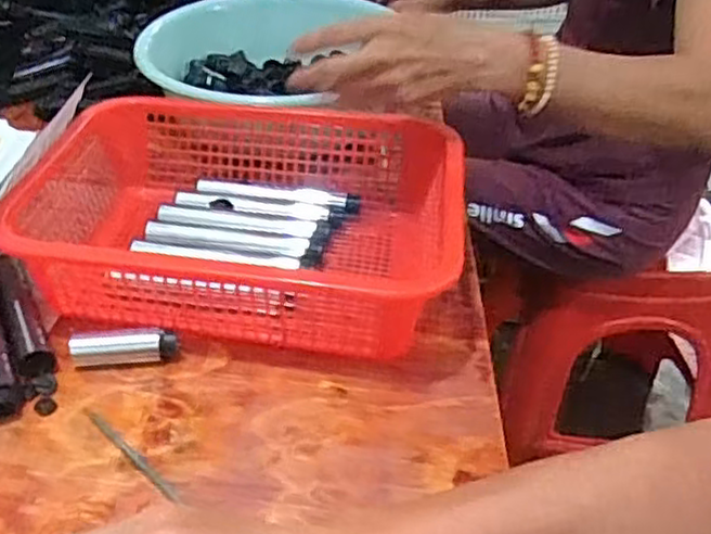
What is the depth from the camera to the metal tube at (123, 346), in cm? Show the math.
Edge pixels: (68, 352), (178, 344)
Real size parallel to the image plane ≈ 8.2 cm
Size in pixels = √((178 - 68)² + (352 - 344)²) = 110 px
Focal length ≈ 760 px
Distance = focal length × real size / size in pixels = 760 × 8.2 / 110 = 56.7 cm
